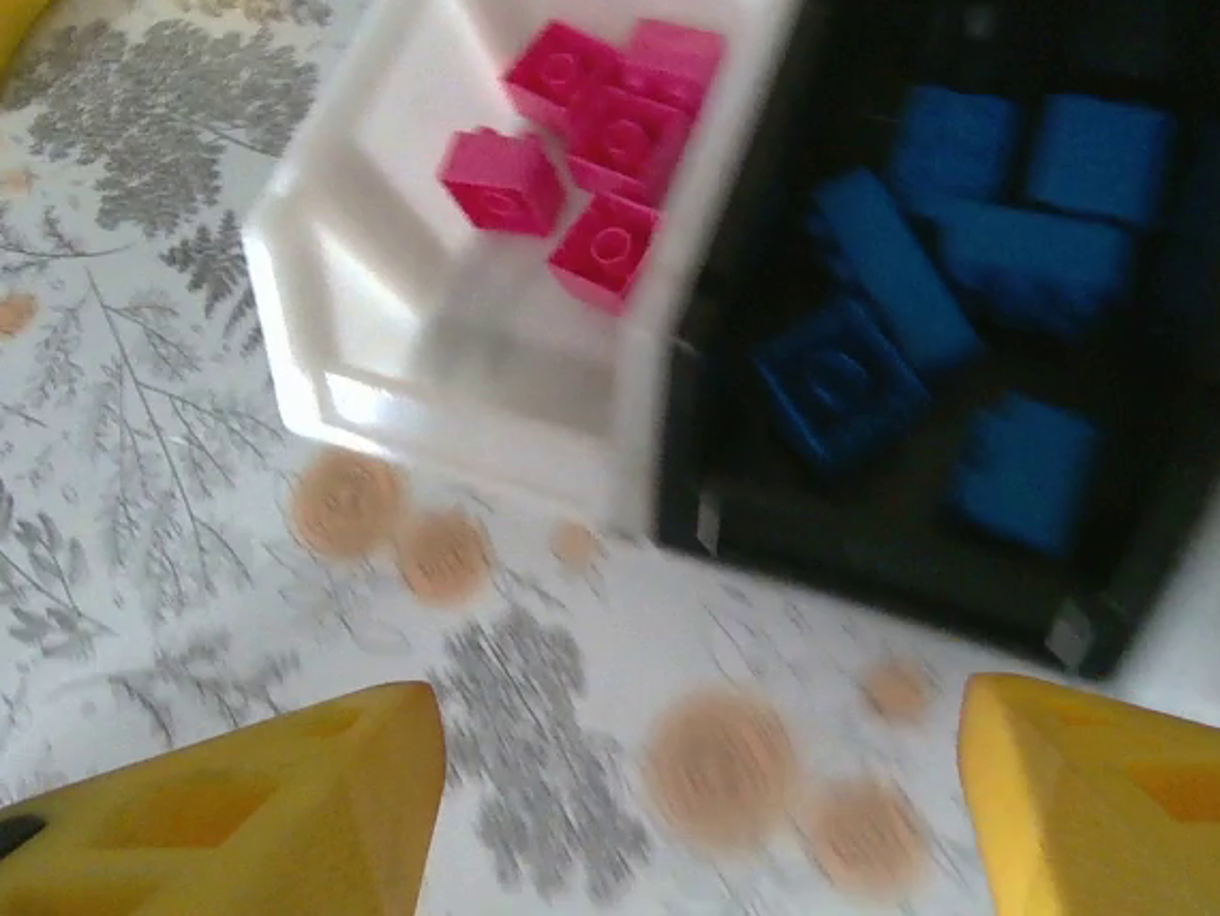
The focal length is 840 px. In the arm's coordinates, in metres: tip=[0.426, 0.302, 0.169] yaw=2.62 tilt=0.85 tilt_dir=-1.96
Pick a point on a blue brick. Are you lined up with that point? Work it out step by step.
Blue brick: at (844, 390)
Spot straight below the gripper: (777, 740)
Offset right in the picture ≈ 0.025 m
Offset up in the picture ≈ 0.085 m
Picture right, in the arm's axes = (cos(yaw), sin(yaw)) = (cos(2.62), sin(2.62)) = (-0.867, 0.498)
Picture up, in the arm's axes = (-sin(yaw), cos(yaw)) = (-0.498, -0.867)
Move = offset right × picture right + offset up × picture up = 0.025 × (-0.867, 0.498) + 0.085 × (-0.498, -0.867) = (-0.064, -0.061) m
Goal = tip + move = (0.426, 0.302) + (-0.064, -0.061) = (0.362, 0.241) m
Distance to move = √((-0.064)² + (-0.061)²) = 0.088 m
Lined up (within 0.02 m)? 0.088 ≥ 0.02, so no
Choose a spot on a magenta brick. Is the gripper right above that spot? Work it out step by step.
Magenta brick: at (563, 65)
Spot straight below the gripper: (777, 740)
Offset right in the picture ≈ -0.061 m
Offset up in the picture ≈ 0.222 m
Picture right, in the arm's axes = (cos(yaw), sin(yaw)) = (cos(2.62), sin(2.62)) = (-0.867, 0.498)
Picture up, in the arm's axes = (-sin(yaw), cos(yaw)) = (-0.498, -0.867)
Move = offset right × picture right + offset up × picture up = -0.061 × (-0.867, 0.498) + 0.222 × (-0.498, -0.867) = (-0.058, -0.223) m
Goal = tip + move = (0.426, 0.302) + (-0.058, -0.223) = (0.368, 0.079) m
Distance to move = √((-0.058)² + (-0.223)²) = 0.230 m
Lined up (within 0.02 m)? 0.230 ≥ 0.02, so no
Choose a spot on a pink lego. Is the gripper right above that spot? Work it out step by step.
Pink lego: at (501, 178)
Spot straight below the gripper: (777, 740)
Offset right in the picture ≈ -0.077 m
Offset up in the picture ≈ 0.169 m
Picture right, in the arm's axes = (cos(yaw), sin(yaw)) = (cos(2.62), sin(2.62)) = (-0.867, 0.498)
Picture up, in the arm's axes = (-sin(yaw), cos(yaw)) = (-0.498, -0.867)
Move = offset right × picture right + offset up × picture up = -0.077 × (-0.867, 0.498) + 0.169 × (-0.498, -0.867) = (-0.017, -0.185) m
Goal = tip + move = (0.426, 0.302) + (-0.017, -0.185) = (0.409, 0.117) m
Distance to move = √((-0.017)² + (-0.185)²) = 0.186 m
Lined up (within 0.02 m)? 0.186 ≥ 0.02, so no
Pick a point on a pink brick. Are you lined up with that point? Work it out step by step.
Pink brick: at (630, 140)
Spot straight below the gripper: (777, 740)
Offset right in the picture ≈ -0.036 m
Offset up in the picture ≈ 0.187 m
Picture right, in the arm's axes = (cos(yaw), sin(yaw)) = (cos(2.62), sin(2.62)) = (-0.867, 0.498)
Picture up, in the arm's axes = (-sin(yaw), cos(yaw)) = (-0.498, -0.867)
Move = offset right × picture right + offset up × picture up = -0.036 × (-0.867, 0.498) + 0.187 × (-0.498, -0.867) = (-0.062, -0.180) m
Goal = tip + move = (0.426, 0.302) + (-0.062, -0.180) = (0.364, 0.122) m
Distance to move = √((-0.062)² + (-0.180)²) = 0.190 m
Lined up (within 0.02 m)? 0.190 ≥ 0.02, so no
